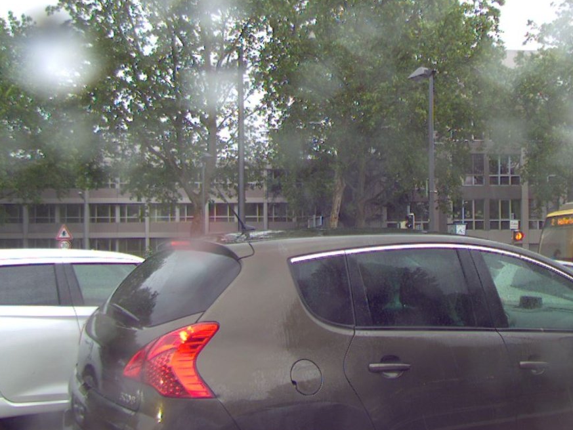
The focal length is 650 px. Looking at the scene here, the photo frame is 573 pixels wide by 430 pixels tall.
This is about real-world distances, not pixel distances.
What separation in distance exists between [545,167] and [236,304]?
47.4 m

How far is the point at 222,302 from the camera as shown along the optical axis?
270 centimetres

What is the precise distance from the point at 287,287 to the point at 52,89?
123 feet

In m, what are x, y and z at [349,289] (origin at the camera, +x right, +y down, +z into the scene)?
(0.30, 0.34, 3.03)

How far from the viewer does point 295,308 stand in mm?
2814

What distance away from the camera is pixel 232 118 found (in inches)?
1618

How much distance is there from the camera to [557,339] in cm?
354

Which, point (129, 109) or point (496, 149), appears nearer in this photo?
point (129, 109)

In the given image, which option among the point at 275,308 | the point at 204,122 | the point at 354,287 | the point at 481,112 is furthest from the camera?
the point at 481,112

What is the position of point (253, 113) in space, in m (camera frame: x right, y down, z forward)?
(-2.08, -6.19, 41.72)

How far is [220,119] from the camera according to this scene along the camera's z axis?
42.2m

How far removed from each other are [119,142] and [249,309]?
38319mm

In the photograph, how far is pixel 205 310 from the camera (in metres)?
2.69

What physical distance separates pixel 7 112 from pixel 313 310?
5077 centimetres

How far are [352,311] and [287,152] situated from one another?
42450 mm

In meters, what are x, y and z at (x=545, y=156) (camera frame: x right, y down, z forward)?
(17.38, -3.74, 42.80)

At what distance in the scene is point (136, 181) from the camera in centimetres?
3836

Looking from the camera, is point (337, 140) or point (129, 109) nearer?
point (337, 140)

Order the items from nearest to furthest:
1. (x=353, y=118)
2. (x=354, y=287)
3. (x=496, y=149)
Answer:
1. (x=354, y=287)
2. (x=353, y=118)
3. (x=496, y=149)

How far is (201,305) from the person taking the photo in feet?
8.66

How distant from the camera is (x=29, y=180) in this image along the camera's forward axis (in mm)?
52005

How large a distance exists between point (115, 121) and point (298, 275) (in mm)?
36178

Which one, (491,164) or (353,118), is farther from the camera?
(491,164)
